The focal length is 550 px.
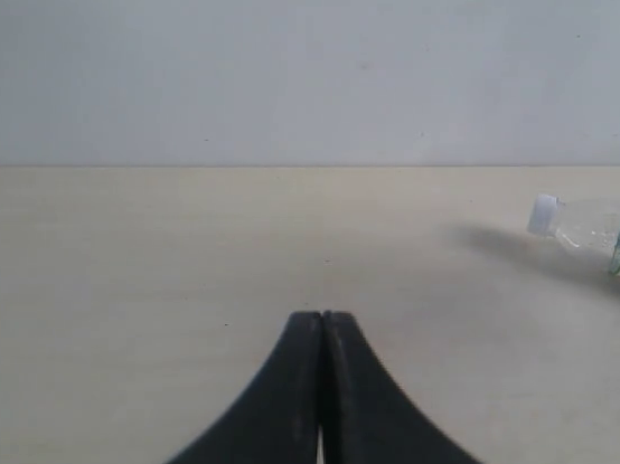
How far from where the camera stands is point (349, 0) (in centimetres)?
53.2

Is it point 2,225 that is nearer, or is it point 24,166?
point 2,225

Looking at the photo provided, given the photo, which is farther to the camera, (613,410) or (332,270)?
(332,270)

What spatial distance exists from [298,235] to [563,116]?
14.01 inches

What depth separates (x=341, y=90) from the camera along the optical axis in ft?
1.94

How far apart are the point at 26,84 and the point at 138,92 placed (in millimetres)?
106

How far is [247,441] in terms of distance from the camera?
71 millimetres

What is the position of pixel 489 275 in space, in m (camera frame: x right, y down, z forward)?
(0.167, 0.040, 0.514)

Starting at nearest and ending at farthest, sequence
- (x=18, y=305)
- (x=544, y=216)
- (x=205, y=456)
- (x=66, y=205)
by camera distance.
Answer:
(x=205, y=456), (x=18, y=305), (x=544, y=216), (x=66, y=205)

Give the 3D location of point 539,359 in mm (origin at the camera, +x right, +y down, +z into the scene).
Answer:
(180, 100, 437)

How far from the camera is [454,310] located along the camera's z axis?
474 millimetres

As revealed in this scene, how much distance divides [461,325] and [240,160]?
1.036ft

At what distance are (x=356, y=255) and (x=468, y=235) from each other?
0.12 meters

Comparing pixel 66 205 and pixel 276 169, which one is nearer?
pixel 66 205

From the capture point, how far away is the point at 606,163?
0.70m

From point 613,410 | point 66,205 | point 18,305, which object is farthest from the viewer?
point 66,205

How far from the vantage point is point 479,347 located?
0.44 m

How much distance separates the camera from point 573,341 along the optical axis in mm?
454

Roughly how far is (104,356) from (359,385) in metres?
0.37

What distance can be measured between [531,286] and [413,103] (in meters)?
0.24

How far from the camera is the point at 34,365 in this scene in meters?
0.41

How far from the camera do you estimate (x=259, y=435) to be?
7.3cm

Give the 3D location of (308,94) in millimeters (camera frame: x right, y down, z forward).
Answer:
(-2, -150, 592)
